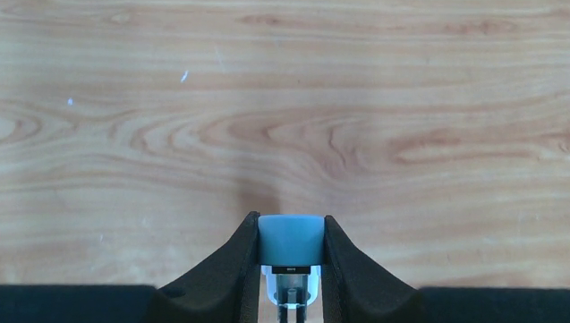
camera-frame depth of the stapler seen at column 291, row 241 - 120 mm
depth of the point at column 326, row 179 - 240 mm
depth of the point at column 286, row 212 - 236 mm
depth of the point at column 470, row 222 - 254 mm
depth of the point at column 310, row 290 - 129 mm
